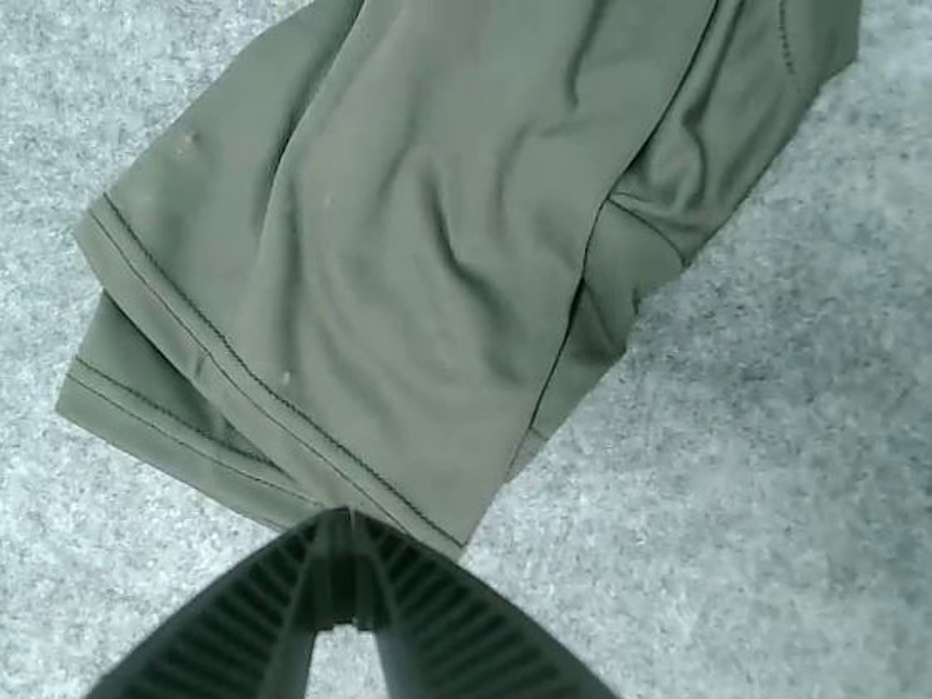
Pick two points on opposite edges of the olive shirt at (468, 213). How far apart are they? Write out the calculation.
Actual span ≈ 14.4 cm
Endpoints: (252, 44), (626, 337)
Span in the image = sqrt((626 - 252)^2 + (337 - 44)^2) = 475 px
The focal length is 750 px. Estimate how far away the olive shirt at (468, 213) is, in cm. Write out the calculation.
Depth = focal length * actual span / span in the image = 750 * 14.4 / 475 = 22.7 cm
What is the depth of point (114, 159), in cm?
25.2
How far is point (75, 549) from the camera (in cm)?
26.0
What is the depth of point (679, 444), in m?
0.227
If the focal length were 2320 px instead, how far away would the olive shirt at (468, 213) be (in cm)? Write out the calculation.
Depth = focal length * actual span / span in the image = 2320 * 14.4 / 475 = 70.3 cm
